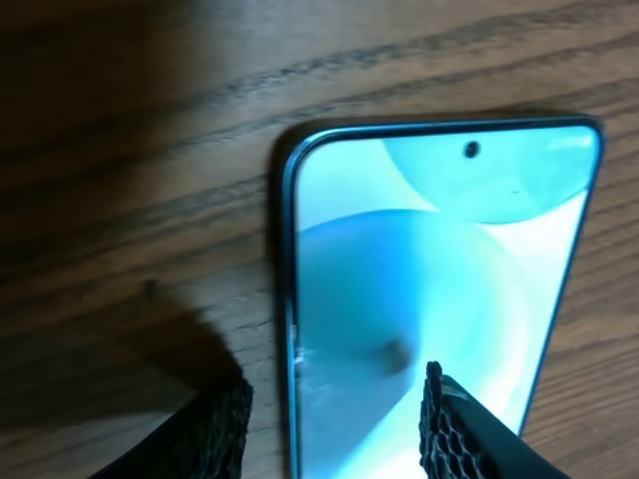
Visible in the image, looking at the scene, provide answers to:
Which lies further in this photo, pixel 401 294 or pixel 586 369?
pixel 586 369

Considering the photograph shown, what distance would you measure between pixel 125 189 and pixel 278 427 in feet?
0.224

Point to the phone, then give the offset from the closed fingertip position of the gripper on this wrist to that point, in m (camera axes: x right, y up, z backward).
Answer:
(445, 253), offset (0.024, 0.031, 0.000)

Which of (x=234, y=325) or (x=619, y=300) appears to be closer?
(x=234, y=325)

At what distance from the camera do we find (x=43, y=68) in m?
0.062

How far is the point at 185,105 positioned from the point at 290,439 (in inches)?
3.07

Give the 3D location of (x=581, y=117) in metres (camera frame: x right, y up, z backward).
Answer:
(0.058, 0.027, -0.093)

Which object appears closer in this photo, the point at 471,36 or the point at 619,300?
the point at 471,36

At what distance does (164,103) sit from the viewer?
0.228 ft

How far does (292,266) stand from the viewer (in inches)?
3.28

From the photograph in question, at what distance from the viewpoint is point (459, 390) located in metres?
0.081

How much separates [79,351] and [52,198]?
30mm

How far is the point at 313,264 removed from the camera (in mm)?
84

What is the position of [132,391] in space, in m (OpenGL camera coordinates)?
(-0.038, -0.031, -0.089)

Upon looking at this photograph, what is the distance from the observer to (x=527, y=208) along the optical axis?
9.8 centimetres

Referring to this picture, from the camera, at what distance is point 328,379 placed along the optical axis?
9.8cm

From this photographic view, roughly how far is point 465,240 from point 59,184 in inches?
3.07

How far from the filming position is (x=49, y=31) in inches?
2.40
